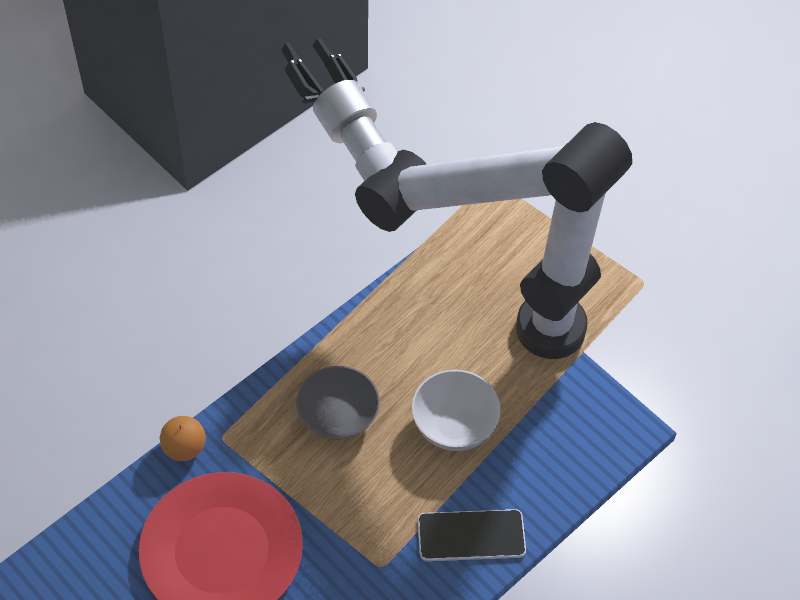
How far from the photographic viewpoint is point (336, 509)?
2.307 meters

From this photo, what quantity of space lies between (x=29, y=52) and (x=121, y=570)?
6.167 ft

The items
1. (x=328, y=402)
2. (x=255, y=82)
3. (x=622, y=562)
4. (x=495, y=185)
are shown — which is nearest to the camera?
(x=495, y=185)

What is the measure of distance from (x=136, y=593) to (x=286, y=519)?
0.809ft

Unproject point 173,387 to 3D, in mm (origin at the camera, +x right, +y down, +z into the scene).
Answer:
(-487, 188, 3230)

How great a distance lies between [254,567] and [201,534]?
98 millimetres

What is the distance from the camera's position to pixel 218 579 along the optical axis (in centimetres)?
223.7

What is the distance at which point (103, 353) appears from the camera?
3.272 metres

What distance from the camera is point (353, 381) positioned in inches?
94.80

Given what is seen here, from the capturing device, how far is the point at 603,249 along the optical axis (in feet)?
11.333

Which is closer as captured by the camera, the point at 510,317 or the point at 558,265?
the point at 558,265

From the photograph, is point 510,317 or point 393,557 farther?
point 510,317

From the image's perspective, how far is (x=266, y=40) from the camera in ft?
10.974

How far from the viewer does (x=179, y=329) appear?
3.310 metres

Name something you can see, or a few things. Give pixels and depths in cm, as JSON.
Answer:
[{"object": "plate", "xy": [221, 541], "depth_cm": 227.0}]

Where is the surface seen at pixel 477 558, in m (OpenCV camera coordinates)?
(0.117, 0.389, 2.263)

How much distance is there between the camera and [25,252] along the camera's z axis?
11.195 feet

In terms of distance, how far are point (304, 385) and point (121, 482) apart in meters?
0.321
